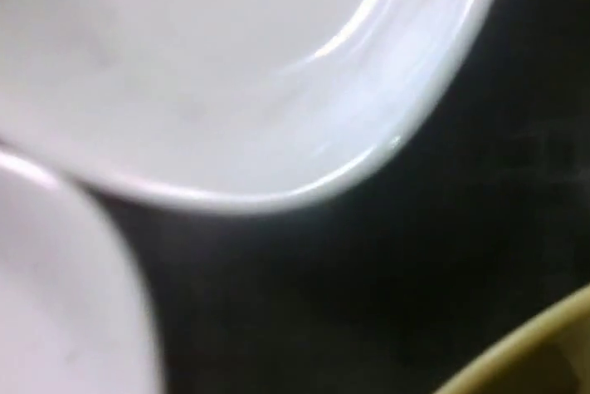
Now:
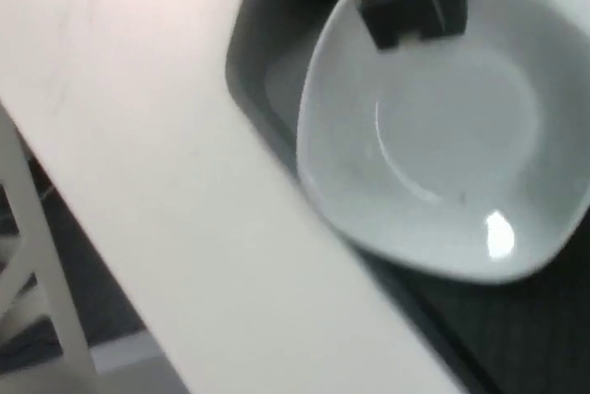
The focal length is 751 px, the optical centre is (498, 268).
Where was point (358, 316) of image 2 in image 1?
out of view
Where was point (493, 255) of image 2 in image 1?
out of view
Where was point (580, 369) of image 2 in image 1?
out of view
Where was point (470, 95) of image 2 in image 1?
out of view
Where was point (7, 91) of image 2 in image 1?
out of view
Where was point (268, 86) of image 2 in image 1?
out of view
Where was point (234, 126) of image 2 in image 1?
out of view
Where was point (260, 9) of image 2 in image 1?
out of view
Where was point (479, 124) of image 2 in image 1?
out of view
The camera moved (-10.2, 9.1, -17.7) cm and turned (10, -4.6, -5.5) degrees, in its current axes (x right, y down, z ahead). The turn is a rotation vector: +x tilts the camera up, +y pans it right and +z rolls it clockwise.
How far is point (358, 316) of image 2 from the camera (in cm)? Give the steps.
In image 1: out of view, so can't triangulate
Depth ~ 34.9 cm
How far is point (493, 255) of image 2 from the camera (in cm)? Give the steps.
In image 1: out of view, so can't triangulate
Depth ~ 33.4 cm
